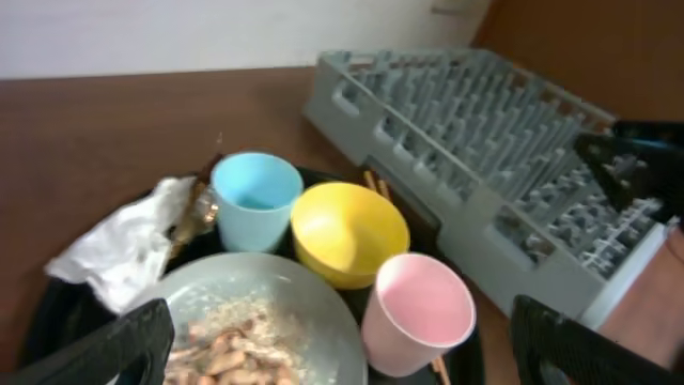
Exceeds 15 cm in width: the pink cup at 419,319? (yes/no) No.
